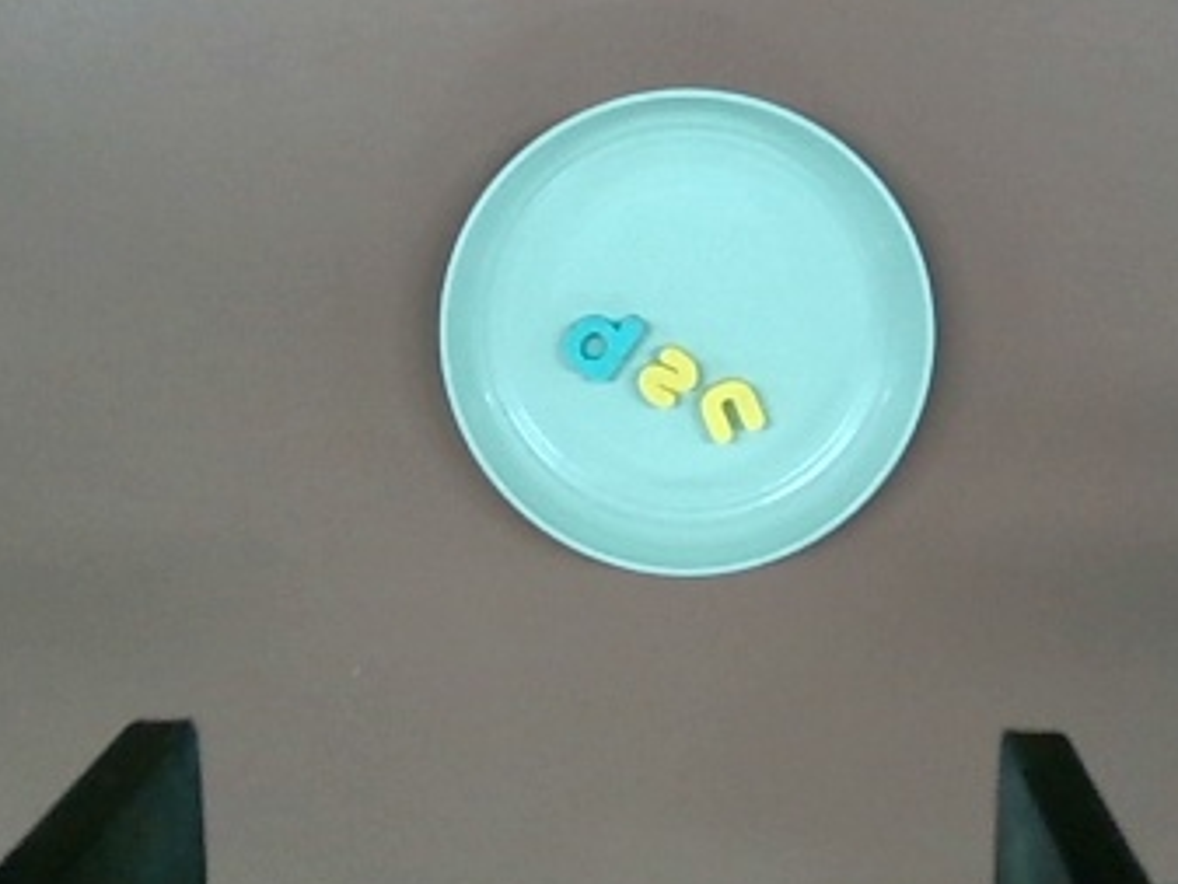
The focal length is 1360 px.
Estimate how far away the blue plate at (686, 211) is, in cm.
54.9
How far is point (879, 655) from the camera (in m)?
0.586
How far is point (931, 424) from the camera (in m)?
0.572
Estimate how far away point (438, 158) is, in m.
0.562
